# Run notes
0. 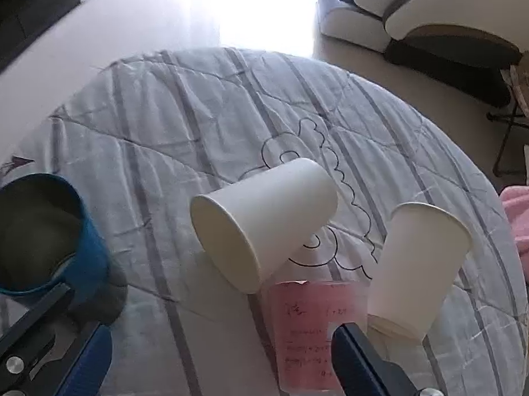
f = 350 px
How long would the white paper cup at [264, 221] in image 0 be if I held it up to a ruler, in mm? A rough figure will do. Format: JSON {"estimate_mm": 100}
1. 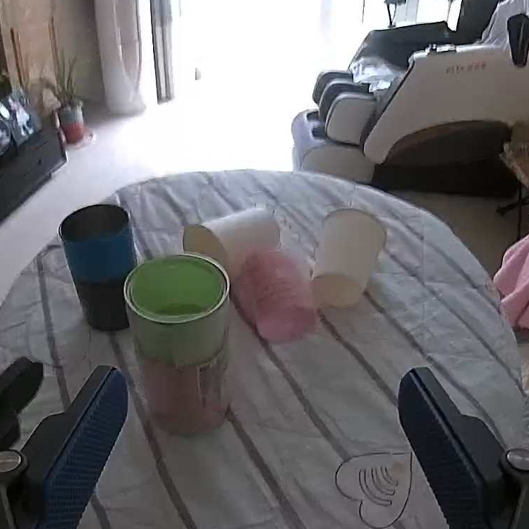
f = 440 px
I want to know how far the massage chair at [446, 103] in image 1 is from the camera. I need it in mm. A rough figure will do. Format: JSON {"estimate_mm": 1581}
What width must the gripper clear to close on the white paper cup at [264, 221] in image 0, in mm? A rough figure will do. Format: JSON {"estimate_mm": 60}
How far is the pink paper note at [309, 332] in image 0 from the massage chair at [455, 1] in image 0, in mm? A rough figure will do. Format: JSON {"estimate_mm": 1512}
